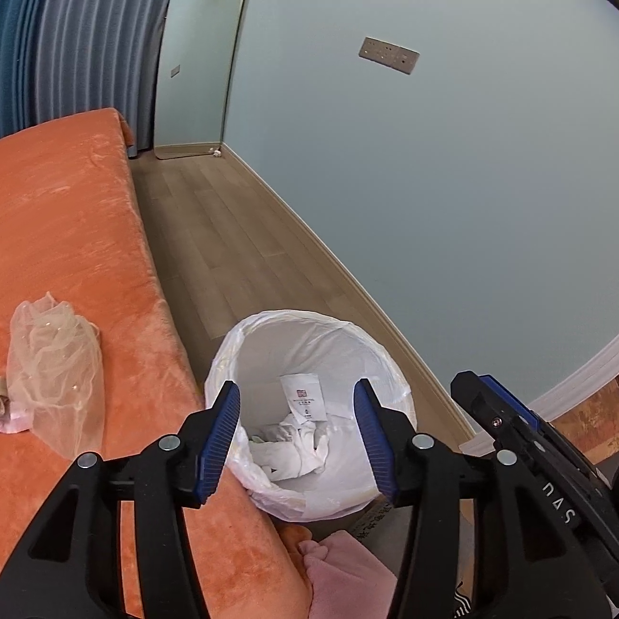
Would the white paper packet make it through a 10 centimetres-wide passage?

yep

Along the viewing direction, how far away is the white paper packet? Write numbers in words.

forty-nine centimetres

